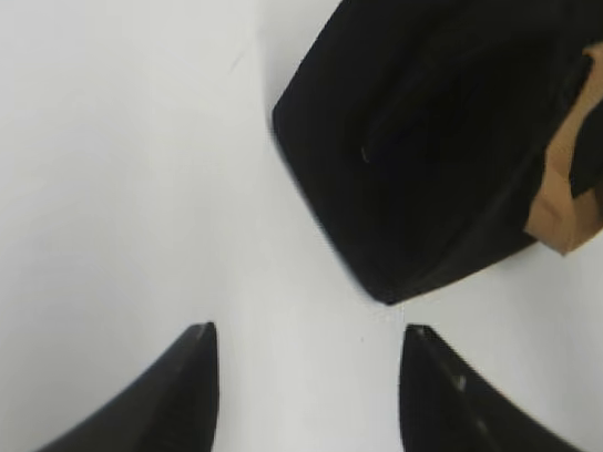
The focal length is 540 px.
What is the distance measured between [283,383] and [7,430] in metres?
0.14

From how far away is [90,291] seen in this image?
307 millimetres

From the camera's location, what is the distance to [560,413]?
12.72 inches

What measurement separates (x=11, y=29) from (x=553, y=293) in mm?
391

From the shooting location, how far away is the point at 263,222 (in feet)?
1.11

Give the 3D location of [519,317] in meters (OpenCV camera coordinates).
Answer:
(0.135, 0.057, 0.340)

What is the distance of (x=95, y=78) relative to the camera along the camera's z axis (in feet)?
1.19

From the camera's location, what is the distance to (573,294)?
0.35m

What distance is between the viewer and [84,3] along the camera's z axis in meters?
0.38

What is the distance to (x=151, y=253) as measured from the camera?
31.7cm

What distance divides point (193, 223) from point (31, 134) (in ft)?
0.38

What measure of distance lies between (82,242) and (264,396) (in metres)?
0.14

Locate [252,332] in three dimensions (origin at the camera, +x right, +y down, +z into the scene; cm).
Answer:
(-2.8, 6.1, 31.1)

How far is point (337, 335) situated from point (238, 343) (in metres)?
0.06

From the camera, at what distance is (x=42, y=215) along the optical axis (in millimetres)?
320

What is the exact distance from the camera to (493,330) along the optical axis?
33.3 cm

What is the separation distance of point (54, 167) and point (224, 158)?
10.2 centimetres

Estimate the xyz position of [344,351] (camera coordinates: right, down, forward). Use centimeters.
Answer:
(2.5, 7.3, 31.7)
